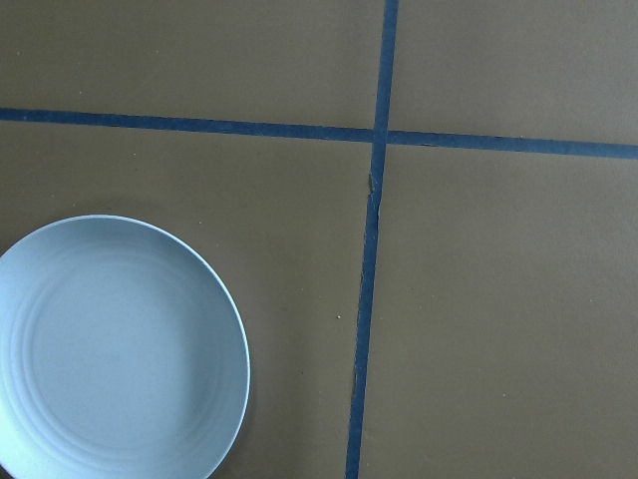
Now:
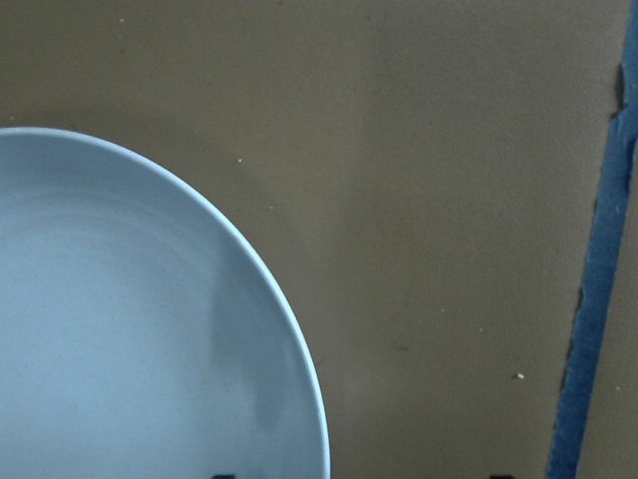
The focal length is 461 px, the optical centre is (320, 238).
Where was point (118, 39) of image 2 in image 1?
[133, 164]
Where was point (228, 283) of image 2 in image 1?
[197, 283]
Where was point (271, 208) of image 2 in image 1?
[217, 245]
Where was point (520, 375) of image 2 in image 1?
[339, 316]
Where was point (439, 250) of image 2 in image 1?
[298, 261]
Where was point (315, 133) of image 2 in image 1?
[236, 208]
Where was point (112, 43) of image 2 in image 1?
[129, 166]
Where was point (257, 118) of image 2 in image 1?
[207, 201]
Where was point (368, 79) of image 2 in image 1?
[260, 182]
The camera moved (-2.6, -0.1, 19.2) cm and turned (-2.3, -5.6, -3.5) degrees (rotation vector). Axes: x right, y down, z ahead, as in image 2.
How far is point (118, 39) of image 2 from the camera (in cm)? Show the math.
Same point in image 1: (133, 164)
Lens distortion: small
Without the rotation = (133, 164) rotated by (2.3, 5.6, 3.5) degrees = (188, 138)
Parallax in y = 138 − 39 = 99 px
Pixels from centre = 138 − 238 = -100 px
Depth = (focal length × move down − pixels from centre × move ahead) ÷ parallax = (461 × (-0.1) − (-100) × 19.2) ÷ 99 = (-46.1 − (-1920)) ÷ 99 = 1873.9 ÷ 99 = 18.9 cm
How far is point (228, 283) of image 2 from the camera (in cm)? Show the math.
Same point in image 1: (197, 283)
Lens distortion: small
Without the rotation = (197, 283) rotated by (2.3, 5.6, 3.5) degrees = (243, 258)
Parallax in y = 258 − 283 = -25 px
Pixels from centre = 258 − 238 = 20 px
Depth = (focal length × move down − pixels from centre × move ahead) ÷ parallax = (461 × (-0.1) − 20 × 19.2) ÷ (-25) = (-46.1 − 384) ÷ (-25) = -430.1 ÷ (-25) = 17.2 cm
